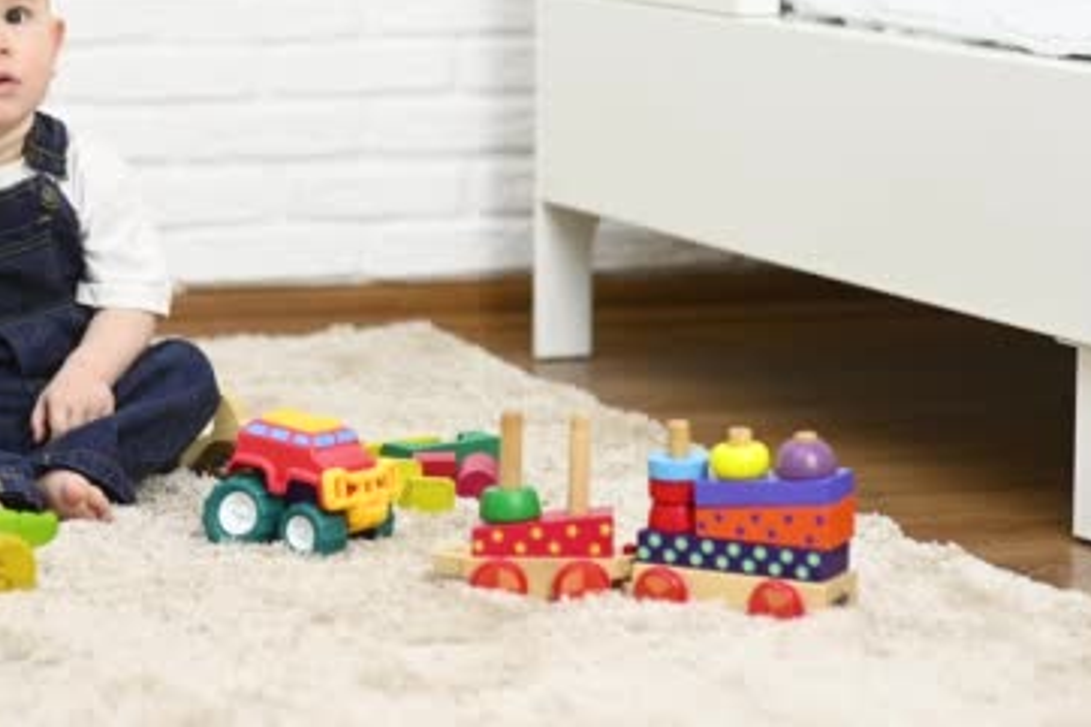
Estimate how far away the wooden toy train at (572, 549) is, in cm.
377.8
